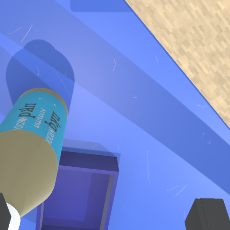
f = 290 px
Seen from the camera, the bottle near x=24, y=153 lies at a depth of 21.2 centimeters.
Relative to the camera, the tray near x=80, y=193 sits at a depth of 40.3 centimeters.
Point x=104, y=18 has a depth from the camera of 32.2 centimeters.
Measured from the camera, point x=93, y=126 is 37.0 centimeters away.
When point x=130, y=168 and point x=188, y=60 are compared by camera distance, the farther is point x=188, y=60.
